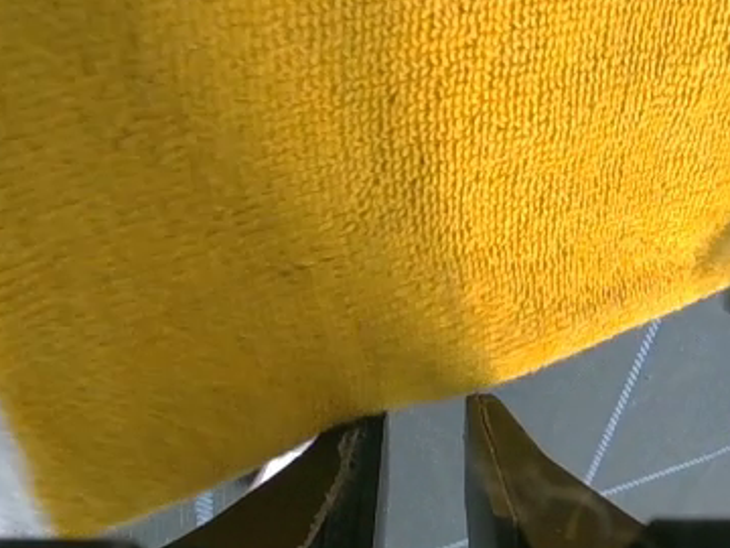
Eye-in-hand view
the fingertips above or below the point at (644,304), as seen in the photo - Below
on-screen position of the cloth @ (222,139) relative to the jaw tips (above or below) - Above
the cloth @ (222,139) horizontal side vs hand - Left
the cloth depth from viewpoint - 0.093 metres
